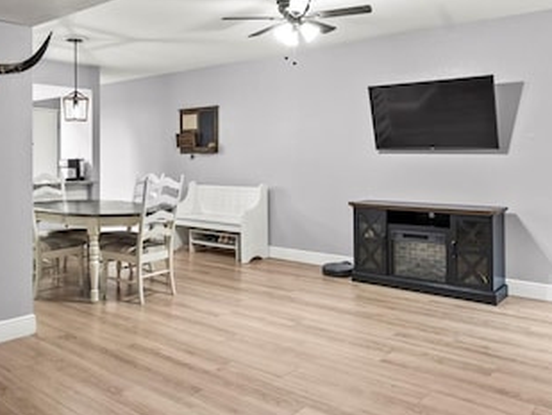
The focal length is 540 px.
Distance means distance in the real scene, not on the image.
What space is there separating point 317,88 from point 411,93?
1.19 metres

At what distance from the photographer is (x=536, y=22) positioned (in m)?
4.87

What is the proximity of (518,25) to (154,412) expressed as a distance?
14.4 feet

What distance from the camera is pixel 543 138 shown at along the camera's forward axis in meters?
4.94

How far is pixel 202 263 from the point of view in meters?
6.34

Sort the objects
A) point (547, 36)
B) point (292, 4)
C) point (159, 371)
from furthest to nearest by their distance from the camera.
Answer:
1. point (547, 36)
2. point (292, 4)
3. point (159, 371)

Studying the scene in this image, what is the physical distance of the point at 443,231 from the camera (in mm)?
5113

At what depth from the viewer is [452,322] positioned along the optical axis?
436 centimetres

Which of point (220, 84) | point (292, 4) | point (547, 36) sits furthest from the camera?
point (220, 84)

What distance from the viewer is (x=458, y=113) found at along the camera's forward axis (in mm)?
5220

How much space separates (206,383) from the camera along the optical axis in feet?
10.1

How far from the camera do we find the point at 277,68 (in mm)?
6518

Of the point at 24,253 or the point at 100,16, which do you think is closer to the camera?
the point at 24,253

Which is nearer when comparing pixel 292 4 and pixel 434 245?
pixel 292 4

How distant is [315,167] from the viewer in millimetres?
6326

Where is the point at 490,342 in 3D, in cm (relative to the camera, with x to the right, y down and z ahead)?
(141, 89, 394)

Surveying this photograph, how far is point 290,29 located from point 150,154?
173 inches

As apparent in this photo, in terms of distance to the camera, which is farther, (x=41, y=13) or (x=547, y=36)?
(x=547, y=36)

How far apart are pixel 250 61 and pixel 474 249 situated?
3.48 metres

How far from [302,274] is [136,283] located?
181cm

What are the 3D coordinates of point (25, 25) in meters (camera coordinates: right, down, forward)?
(-1.78, -1.29, 3.55)

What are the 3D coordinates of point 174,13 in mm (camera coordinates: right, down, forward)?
(-869, -1644, 4387)

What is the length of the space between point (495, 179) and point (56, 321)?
13.1ft
